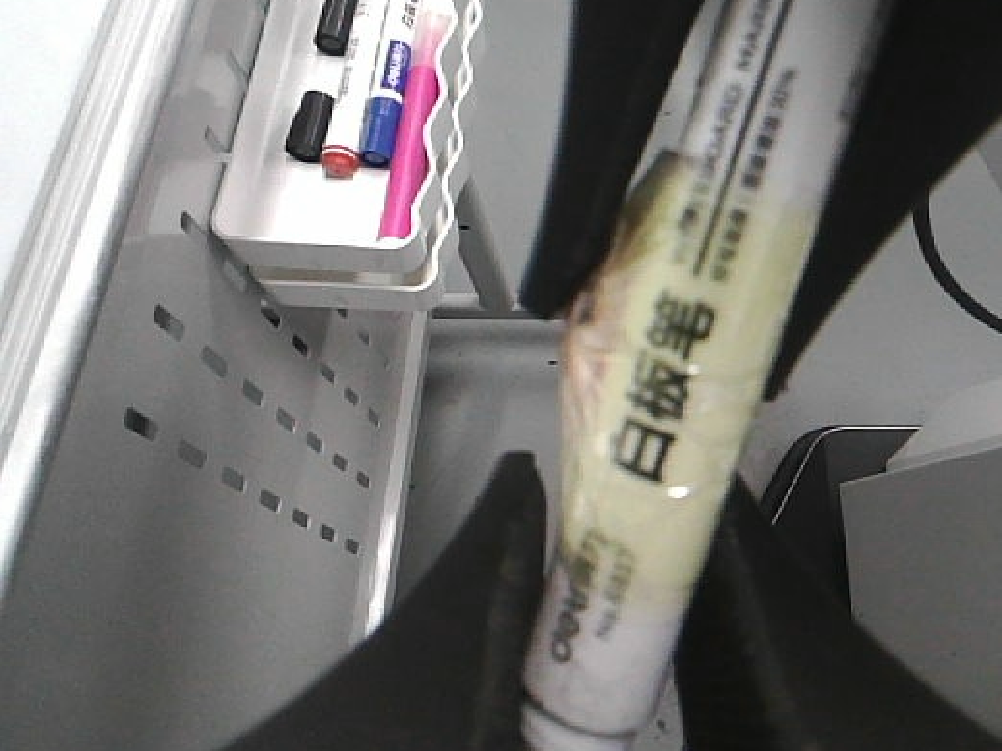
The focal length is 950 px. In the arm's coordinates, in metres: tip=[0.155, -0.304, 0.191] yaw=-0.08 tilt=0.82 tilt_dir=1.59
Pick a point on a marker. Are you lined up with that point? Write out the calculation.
Marker: pixel (390, 74)
Spot straight below the gripper: (613, 527)
Error right in the picture ≈ -0.123 m
Error up in the picture ≈ 0.242 m
Picture right, in the arm's axes = (cos(yaw), sin(yaw)) = (cos(-0.08), sin(-0.08)) = (0.997, -0.080)
Picture up, in the arm's axes = (-sin(yaw), cos(yaw)) = (0.080, 0.997)
Move = error right × picture right + error up × picture up = -0.123 × (0.997, -0.080) + 0.242 × (0.080, 0.997) = (-0.103, 0.251) m
Goal = tip + move = (0.155, -0.304) + (-0.103, 0.251) = (0.052, -0.053) m
Length of the move = √((-0.103)² + 0.251²) = 0.271 m
Lined up (within 0.02 m)? 0.271 ≥ 0.02, so no
